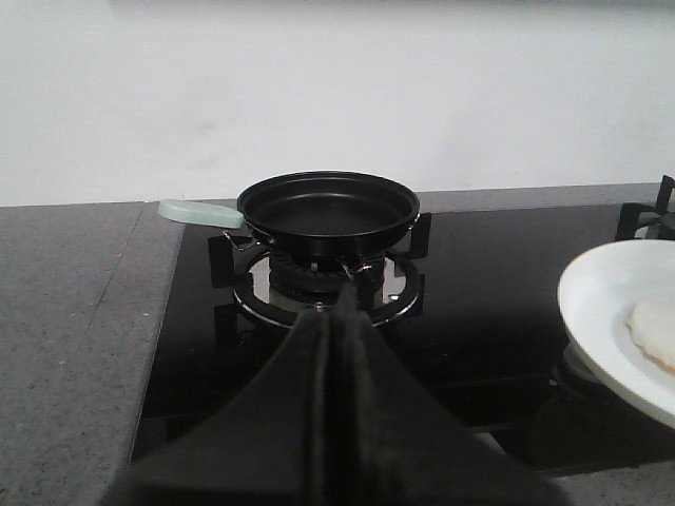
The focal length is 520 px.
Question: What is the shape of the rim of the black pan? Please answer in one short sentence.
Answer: The rim of the pan is round.

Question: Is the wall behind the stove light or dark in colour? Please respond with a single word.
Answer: Light

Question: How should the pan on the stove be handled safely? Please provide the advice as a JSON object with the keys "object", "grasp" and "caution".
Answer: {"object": "pan", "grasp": "Hold it firmly by the handle and keep it level.", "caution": "Treat the metal as potentially hot and avoid touching the burner."}

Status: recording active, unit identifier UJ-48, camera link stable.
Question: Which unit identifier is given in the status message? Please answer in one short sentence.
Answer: The unit identifier is UJ-48.

Question: depth of the spot at (x=316, y=25)
Answer: 0.658m

